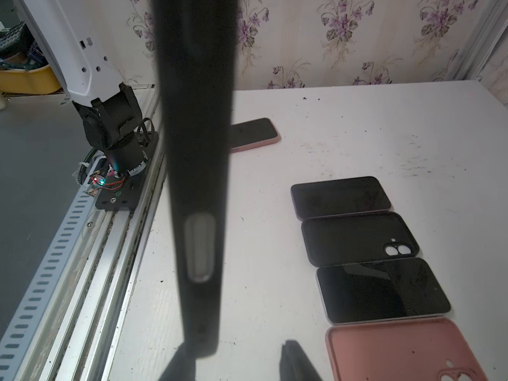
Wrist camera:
Prompt: To widen the gap between the bare phone near (338, 196) and the cased phone near (255, 134) by moving only the cased phone near (255, 134), should it be shoved left or right in the image?
Response: Left

Prompt: Which side of the bare phone near (338, 196) is the midpoint between the bare phone near (338, 196) and the cased phone near (255, 134), right or left?
Response: Left

